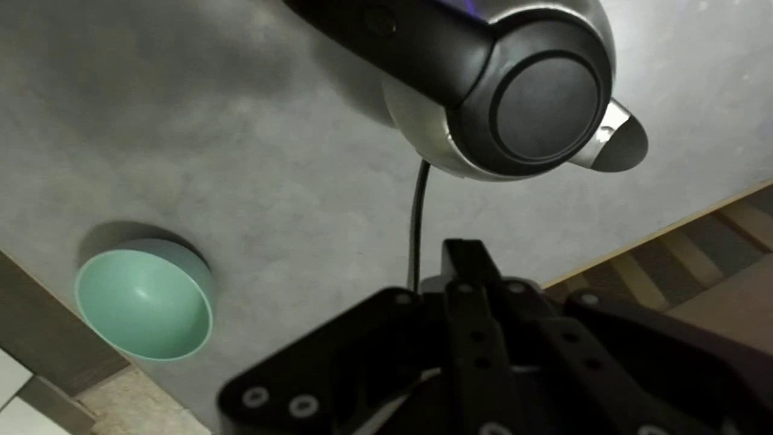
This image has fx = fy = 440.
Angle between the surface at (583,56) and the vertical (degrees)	74
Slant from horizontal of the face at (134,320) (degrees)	58
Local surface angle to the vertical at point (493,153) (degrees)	67
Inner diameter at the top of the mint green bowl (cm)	13.7
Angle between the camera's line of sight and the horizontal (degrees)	64
